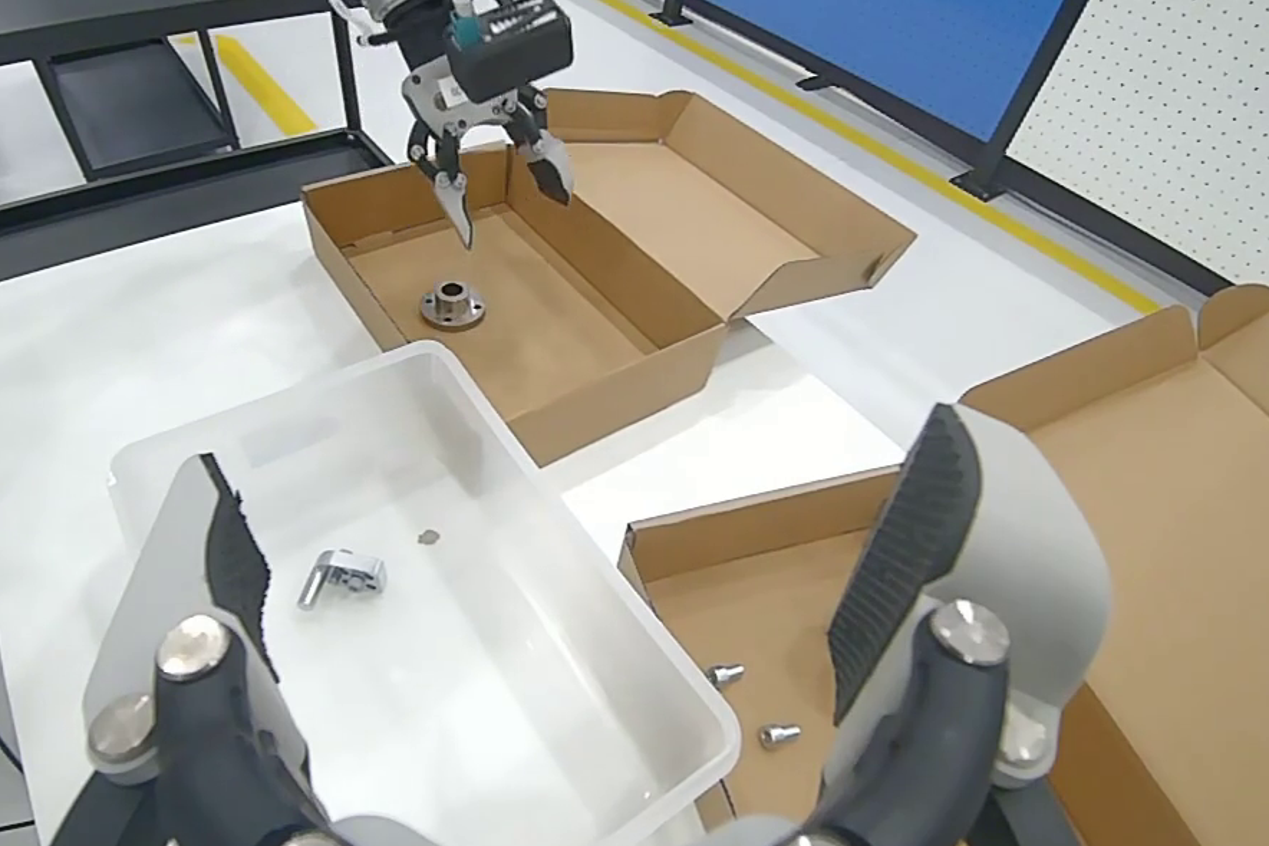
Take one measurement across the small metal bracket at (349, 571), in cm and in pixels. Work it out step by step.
Real span ~ 4.5 cm
Edges: (305, 582), (382, 564)
Apparent span = sqrt((382 - 305)**2 + (582 - 564)**2) = 79 px
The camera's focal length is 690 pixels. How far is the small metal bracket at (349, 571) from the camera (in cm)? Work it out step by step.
Depth = focal length * real span / apparent span = 690 * 4.5 / 79 = 39.3 cm
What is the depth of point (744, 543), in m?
0.44
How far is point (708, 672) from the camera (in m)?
0.39
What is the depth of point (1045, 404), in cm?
43.5
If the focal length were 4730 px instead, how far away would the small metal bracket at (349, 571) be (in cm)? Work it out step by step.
Depth = focal length * real span / apparent span = 4730 * 4.5 / 79 = 269.4 cm
